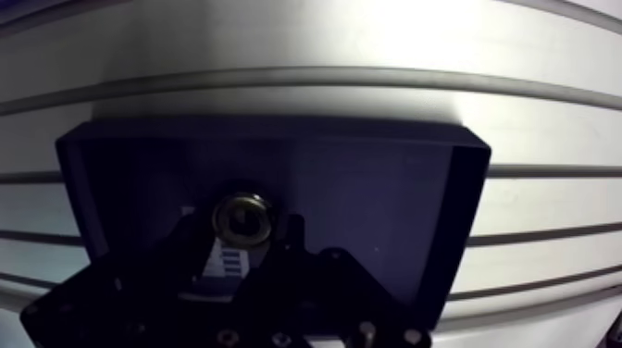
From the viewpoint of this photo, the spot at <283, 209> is 7.3 inches away.
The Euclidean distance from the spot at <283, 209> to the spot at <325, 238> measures 1.2 inches.
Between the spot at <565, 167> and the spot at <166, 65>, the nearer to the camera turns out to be the spot at <166, 65>.
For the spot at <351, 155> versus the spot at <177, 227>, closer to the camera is the spot at <177, 227>.
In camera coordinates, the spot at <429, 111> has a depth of 6.7 inches.
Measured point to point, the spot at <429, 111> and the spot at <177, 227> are 5.3 inches apart.
